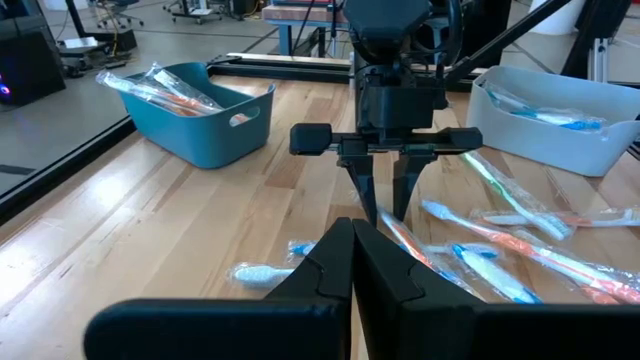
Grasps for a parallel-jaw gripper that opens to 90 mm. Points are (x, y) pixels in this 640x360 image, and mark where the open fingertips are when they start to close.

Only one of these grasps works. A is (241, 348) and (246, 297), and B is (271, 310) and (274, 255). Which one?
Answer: B

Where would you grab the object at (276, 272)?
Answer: [[256, 302], [270, 263]]

